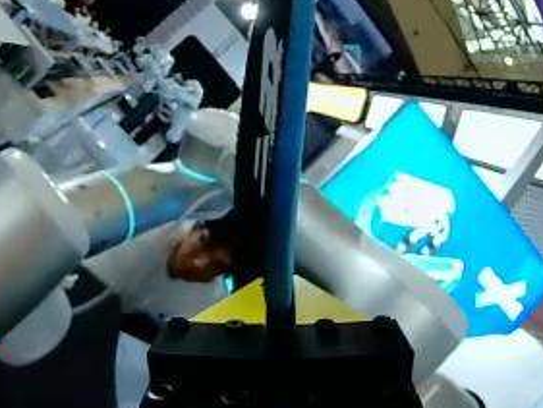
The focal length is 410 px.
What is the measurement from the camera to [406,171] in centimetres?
136.9

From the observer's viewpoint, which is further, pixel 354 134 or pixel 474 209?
pixel 354 134

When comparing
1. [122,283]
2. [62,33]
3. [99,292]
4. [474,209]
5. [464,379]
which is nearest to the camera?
[464,379]

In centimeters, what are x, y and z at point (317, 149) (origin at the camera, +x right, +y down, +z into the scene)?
(68.4, -79.2, 597.9)

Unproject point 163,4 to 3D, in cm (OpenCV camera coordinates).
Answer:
(-173.5, -303.4, 567.5)

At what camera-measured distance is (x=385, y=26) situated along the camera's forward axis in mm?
5994

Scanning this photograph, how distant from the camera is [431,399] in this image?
0.392 meters

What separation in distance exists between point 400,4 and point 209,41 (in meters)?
3.070

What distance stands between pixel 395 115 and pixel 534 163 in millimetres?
971

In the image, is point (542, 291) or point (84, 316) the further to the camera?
point (542, 291)

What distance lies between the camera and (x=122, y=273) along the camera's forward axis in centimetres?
108.9

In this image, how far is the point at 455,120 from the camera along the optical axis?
3730 mm

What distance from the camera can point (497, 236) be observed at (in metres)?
1.387

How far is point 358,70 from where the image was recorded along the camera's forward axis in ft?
20.947

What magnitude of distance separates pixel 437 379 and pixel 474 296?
3.924ft

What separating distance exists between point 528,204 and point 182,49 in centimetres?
491.1

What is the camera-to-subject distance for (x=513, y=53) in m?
4.589

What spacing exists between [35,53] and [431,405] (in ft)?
8.402

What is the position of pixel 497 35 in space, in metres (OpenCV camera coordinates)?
(3.286, -2.291, 4.879)

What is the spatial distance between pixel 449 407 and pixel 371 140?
3.522 feet

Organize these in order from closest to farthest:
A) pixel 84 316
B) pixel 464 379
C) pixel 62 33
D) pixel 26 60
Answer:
pixel 464 379 → pixel 84 316 → pixel 26 60 → pixel 62 33

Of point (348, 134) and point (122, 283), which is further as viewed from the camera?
point (348, 134)

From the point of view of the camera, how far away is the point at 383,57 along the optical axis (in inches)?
248.60
